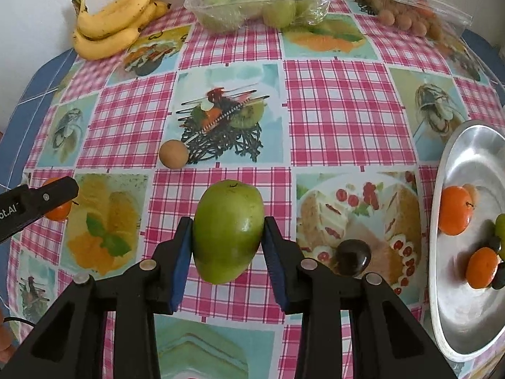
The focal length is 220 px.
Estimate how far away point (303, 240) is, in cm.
15.0
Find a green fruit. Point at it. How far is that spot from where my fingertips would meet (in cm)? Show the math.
Where the fingertips would meet: at (226, 227), depth ~ 12.9 cm
Green fruit: at (229, 218), depth ~ 9.8 cm
Forward = object depth - fingertip depth = 9.8 - 12.9 = -3.1 cm
Right of the fingertips ~ 0.1 cm
Down from the fingertips ~ -1.3 cm
Straight-line distance = sqrt(forward**2 + right**2 + down**2) = sqrt((-3.1)**2 + 0.1**2 + (-1.3)**2) = 3.4 cm
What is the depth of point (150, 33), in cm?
31.6
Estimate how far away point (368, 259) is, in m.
0.12
